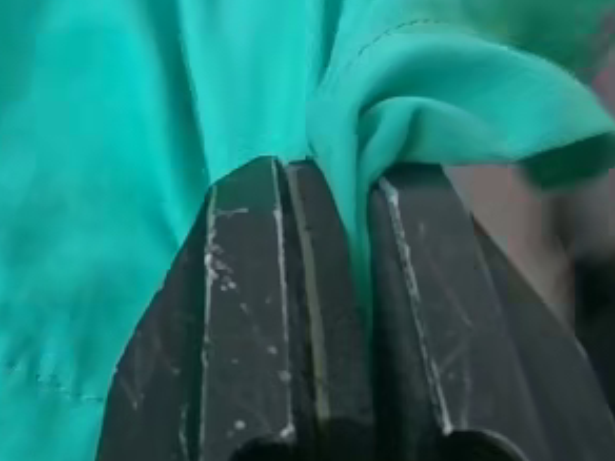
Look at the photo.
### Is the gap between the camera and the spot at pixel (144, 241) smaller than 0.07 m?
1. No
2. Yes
1

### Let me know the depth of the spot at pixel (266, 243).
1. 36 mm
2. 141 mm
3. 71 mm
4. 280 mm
3

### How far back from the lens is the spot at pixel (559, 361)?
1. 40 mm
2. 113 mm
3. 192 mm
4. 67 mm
4

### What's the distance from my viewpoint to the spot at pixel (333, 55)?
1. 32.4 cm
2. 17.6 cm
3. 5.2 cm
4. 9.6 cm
4

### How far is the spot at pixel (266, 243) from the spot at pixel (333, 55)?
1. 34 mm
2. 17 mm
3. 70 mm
1

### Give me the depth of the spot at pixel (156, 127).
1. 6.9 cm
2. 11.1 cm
2

